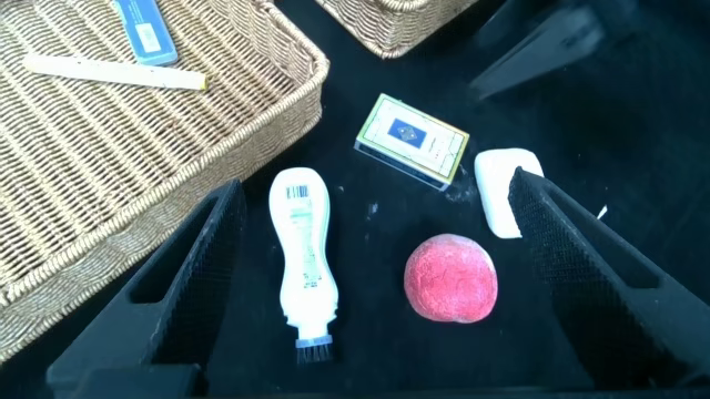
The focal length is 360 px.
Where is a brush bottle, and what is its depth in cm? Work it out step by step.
Pixel: (302, 261)
Edge pixels: (295, 167), (315, 346)
Apparent size = sqrt((315 - 295)**2 + (346 - 167)**2) = 180 px
Physical size ~ 13.7 cm
Distance = focal length * physical size / apparent size = 360 * 13.7 / 180 = 27.4 cm
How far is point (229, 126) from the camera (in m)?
0.332
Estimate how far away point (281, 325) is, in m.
0.279
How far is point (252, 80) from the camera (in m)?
0.354
